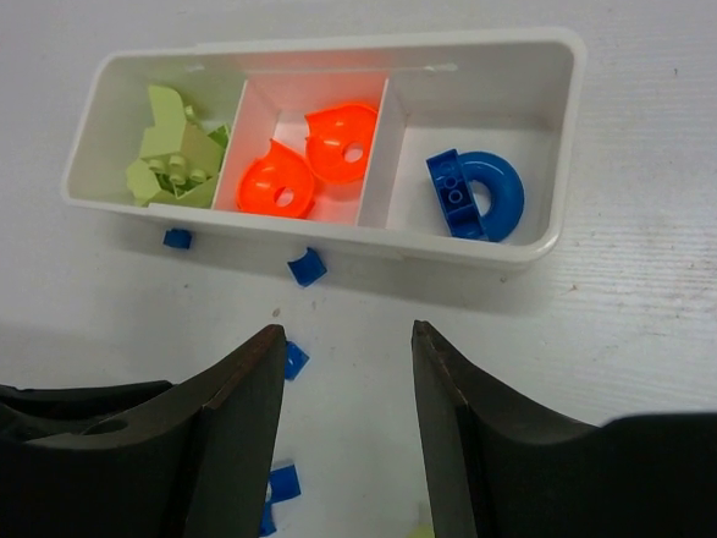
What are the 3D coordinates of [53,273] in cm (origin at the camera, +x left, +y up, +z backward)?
(22.8, -0.3, -36.1)

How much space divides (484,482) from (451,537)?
33 mm

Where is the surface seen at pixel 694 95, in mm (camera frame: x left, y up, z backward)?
(-160, 82, -225)

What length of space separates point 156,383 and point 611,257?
0.246 m

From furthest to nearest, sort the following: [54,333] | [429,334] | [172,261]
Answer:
[54,333] > [172,261] > [429,334]

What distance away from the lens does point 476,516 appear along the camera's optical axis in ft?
0.217

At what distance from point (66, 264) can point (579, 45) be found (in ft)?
1.173

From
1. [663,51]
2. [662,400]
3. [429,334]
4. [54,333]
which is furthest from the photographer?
[54,333]

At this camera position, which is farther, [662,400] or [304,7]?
[304,7]

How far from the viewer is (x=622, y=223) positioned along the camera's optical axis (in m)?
0.225

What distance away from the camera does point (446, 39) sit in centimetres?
20.9

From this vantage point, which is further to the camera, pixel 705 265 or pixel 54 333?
pixel 54 333

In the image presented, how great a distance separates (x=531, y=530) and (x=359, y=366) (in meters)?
0.206

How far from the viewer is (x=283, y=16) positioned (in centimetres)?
33.0

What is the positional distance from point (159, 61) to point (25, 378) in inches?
9.63

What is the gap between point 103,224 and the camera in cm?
35.2

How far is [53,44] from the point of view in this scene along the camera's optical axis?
0.422 meters

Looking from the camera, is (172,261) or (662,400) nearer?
(662,400)

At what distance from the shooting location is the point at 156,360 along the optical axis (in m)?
0.308

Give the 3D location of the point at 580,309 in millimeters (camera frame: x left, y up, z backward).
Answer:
(-104, -19, -224)

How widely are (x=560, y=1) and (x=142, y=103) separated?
0.262 meters

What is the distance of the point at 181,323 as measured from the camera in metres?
0.307

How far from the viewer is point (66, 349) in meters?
0.339
